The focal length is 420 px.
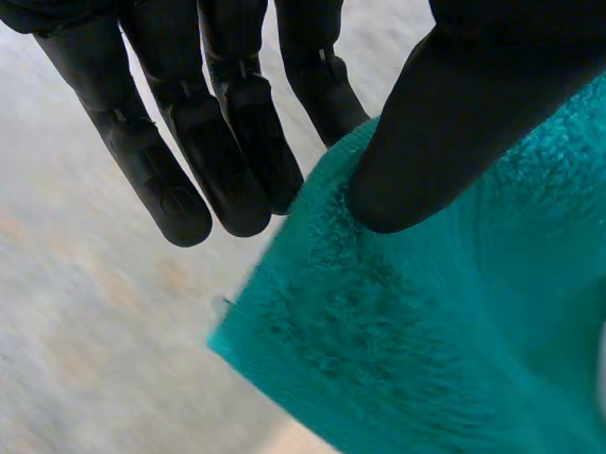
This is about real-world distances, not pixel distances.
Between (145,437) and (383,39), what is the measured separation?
21.45 inches

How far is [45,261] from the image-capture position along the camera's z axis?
468 millimetres

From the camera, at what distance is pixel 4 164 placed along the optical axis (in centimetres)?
48.2

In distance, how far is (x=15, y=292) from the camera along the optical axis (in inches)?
18.25

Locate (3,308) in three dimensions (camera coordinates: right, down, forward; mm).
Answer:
(-342, 93, 461)

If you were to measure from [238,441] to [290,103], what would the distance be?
0.396 metres

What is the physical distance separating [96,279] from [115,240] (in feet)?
0.159

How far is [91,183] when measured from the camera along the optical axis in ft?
1.578

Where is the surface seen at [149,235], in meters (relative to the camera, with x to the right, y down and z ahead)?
(-0.178, 0.010, 0.477)

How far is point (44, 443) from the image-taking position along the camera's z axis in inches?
17.31

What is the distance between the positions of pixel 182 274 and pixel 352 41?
0.352 metres

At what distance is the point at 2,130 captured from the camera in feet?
1.595

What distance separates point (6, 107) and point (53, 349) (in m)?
0.291

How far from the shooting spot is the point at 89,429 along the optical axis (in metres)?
0.444

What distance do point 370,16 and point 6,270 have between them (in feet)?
1.745

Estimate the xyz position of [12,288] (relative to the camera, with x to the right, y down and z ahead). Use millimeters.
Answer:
(-334, 71, 464)

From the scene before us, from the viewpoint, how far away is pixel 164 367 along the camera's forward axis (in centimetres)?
45.7

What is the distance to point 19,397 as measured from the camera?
1.464ft
